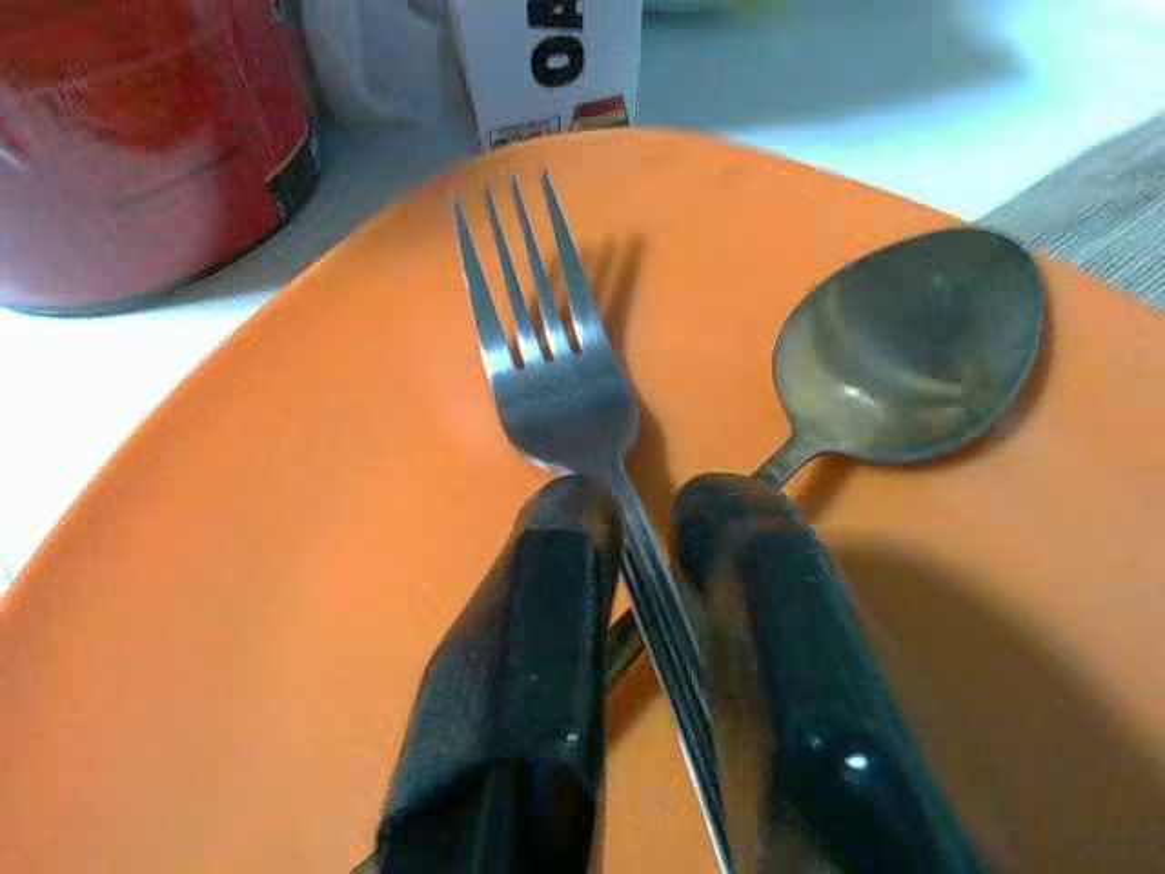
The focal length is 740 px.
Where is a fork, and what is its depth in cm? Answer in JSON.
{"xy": [536, 345], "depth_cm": 14.5}
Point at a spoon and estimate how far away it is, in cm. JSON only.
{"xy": [907, 345], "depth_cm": 13.2}
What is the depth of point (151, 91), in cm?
14.4
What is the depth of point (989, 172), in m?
0.180
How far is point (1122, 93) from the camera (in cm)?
19.4
